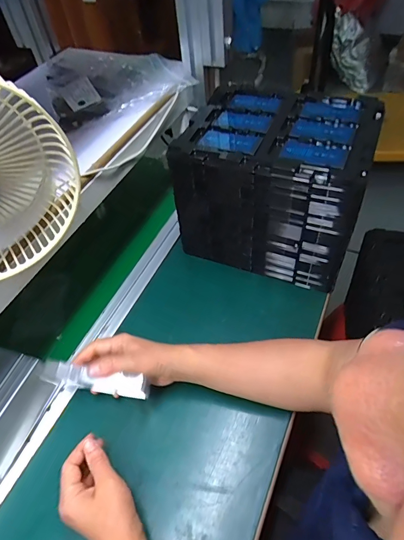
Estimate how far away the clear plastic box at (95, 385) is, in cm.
45.4
